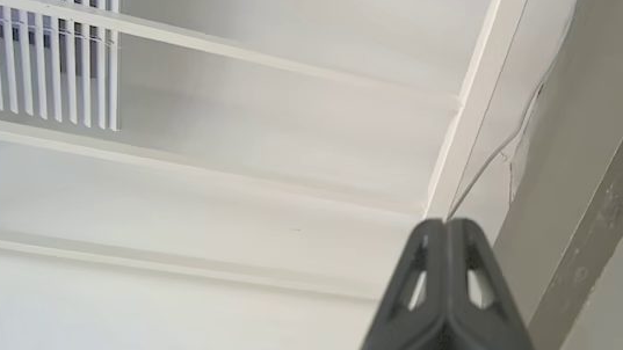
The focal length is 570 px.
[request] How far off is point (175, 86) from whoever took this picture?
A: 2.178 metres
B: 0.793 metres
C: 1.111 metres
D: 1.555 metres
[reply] C
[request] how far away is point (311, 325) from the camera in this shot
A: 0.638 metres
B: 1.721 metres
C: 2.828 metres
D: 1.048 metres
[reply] D
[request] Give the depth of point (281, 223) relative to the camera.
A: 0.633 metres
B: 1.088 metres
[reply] B
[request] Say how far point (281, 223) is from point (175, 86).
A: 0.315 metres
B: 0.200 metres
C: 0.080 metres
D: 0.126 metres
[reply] A
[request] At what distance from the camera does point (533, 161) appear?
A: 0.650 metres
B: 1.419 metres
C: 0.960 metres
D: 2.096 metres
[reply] C
